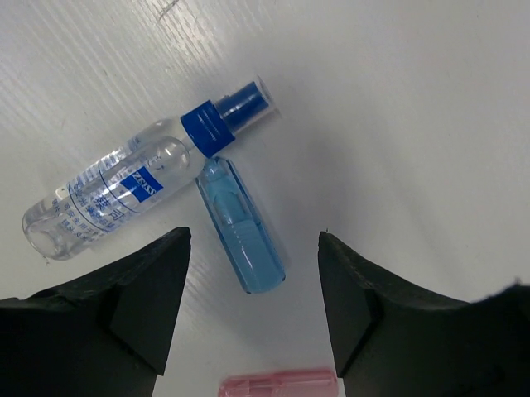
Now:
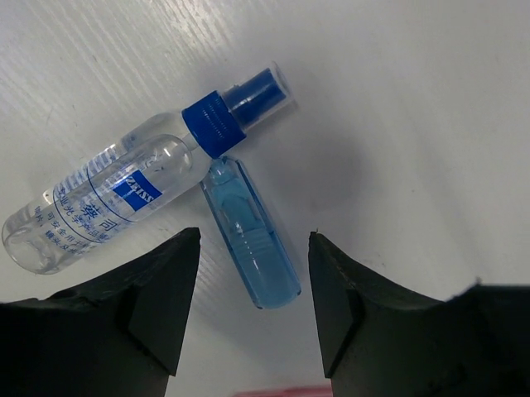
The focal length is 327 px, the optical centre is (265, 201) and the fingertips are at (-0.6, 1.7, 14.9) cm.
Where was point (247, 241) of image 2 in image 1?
[236, 231]
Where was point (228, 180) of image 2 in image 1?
[219, 177]
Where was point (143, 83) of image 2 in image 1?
[146, 94]
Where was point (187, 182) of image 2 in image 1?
[184, 178]
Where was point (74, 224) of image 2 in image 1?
[87, 214]
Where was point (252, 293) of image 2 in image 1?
[242, 279]
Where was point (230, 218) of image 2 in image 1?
[221, 211]
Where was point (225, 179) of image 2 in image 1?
[217, 176]
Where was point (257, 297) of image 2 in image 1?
[247, 283]
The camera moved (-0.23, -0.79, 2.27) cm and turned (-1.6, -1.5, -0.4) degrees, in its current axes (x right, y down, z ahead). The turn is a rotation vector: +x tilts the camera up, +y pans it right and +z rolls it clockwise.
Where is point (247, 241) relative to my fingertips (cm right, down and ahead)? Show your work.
In image 1: (236, 231)
Lens distortion: small
Without the rotation = (236, 231) rotated by (1.6, 1.5, 0.4) degrees = (244, 222)
Shift in y = 222 - 241 = -19 px
Pixels from centre = 222 - 201 = 21 px
Depth = (focal length * move down - pixels from centre * move ahead) / shift = (327 * (-0.79) - 21 * 2.27) / (-19) = (-258.33 - 47.67) / (-19) = -306 / (-19) = 16.1 cm
Right of the camera = (x - centre x) * depth / focal length = (247 - 265) * 16.1 / 327 = -0.9 cm
Down from the camera = (y - centre y) * depth / focal length = (241 - 201) * 16.1 / 327 = 2.0 cm
Offset = (right, down, depth) - fingertips = (-0.9, 2.0, 16.1) - (-0.6, 1.7, 14.9) = (-0.3, 0.3, 1.2) cm
Would closing now pinch that exact spot? maybe
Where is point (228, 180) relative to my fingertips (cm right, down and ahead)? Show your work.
In image 1: (219, 177)
Lens distortion: small
Without the rotation = (219, 177) rotated by (1.6, 1.5, 0.4) degrees = (228, 168)
Shift in y = 168 - 180 = -12 px
Pixels from centre = 168 - 201 = -33 px
Depth = (focal length * move down - pixels from centre * move ahead) / shift = (327 * (-0.79) - (-33) * 2.27) / (-12) = (-258.33 - (-74.91)) / (-12) = -183.42 / (-12) = 15.3 cm
Right of the camera = (x - centre x) * depth / focal length = (228 - 265) * 15.3 / 327 = -1.7 cm
Down from the camera = (y - centre y) * depth / focal length = (180 - 201) * 15.3 / 327 = -1.0 cm
Offset = (right, down, depth) - fingertips = (-1.7, -1.0, 15.3) - (-0.6, 1.7, 14.9) = (-1.1, -2.7, 0.4) cm
Would closing now pinch that exact spot? no
